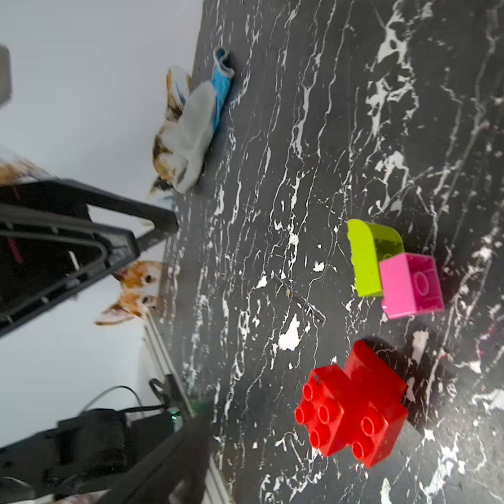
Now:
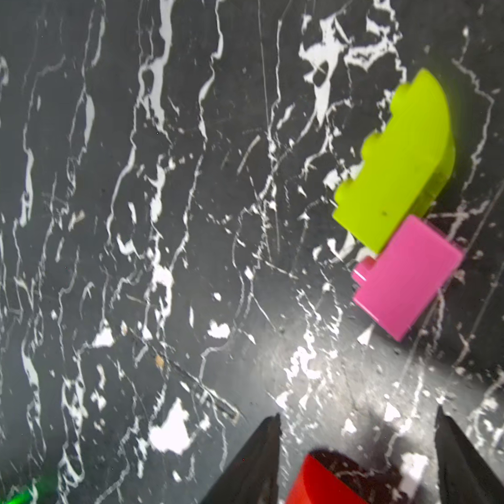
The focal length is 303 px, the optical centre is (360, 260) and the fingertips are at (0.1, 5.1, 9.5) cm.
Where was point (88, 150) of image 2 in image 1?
[265, 176]
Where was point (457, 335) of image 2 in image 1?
[444, 247]
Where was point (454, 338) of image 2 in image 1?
[442, 249]
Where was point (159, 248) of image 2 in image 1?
[293, 223]
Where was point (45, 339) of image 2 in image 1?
[234, 288]
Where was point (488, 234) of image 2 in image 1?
[460, 180]
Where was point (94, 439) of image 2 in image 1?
[251, 347]
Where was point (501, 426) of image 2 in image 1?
[471, 304]
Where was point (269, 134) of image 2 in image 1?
[350, 147]
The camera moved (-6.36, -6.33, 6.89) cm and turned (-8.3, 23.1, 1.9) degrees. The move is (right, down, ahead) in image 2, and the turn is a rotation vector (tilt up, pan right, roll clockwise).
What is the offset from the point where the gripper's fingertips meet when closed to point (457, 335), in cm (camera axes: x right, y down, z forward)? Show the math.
Same point in image 1: (444, 247)
Lens distortion: small
With the camera's turn undone = (444, 247) rotated by (8.3, -23.1, -1.9) degrees = (318, 202)
Shift in x = 318 - 457 = -139 px
Pixels from centre = 318 - 360 = -42 px
Depth = (focal length * move right - pixels from centre * move ahead) / shift = (303 * (-6.36) - (-42) * 6.89) / (-139) = (-1927.08 - (-289.38)) / (-139) = -1637.7 / (-139) = 11.8 cm
Right of the camera ~ 3.8 cm
Down from the camera ~ 2.7 cm
From the fingertips = (right, down, depth) - fingertips = (3.8, 2.7, 11.8) - (0.1, 5.1, 9.5) = (3.7, -2.4, 2.3) cm
Between the fingers? no
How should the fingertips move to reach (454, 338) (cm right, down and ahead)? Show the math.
Same point in image 1: (442, 249)
Lens distortion: small
With the camera's turn undone = (442, 249) rotated by (8.3, -23.1, -1.9) degrees = (317, 204)
Shift in x = 317 - 454 = -137 px
Pixels from centre = 317 - 360 = -43 px
Depth = (focal length * move right - pixels from centre * move ahead) / shift = (303 * (-6.36) - (-43) * 6.89) / (-137) = (-1927.08 - (-296.27)) / (-137) = -1630.81 / (-137) = 11.9 cm
Right of the camera ~ 3.7 cm
Down from the camera ~ 2.9 cm
From the fingertips = (right, down, depth) - fingertips = (3.7, 2.9, 11.9) - (0.1, 5.1, 9.5) = (3.6, -2.2, 2.4) cm
Between the fingers? no
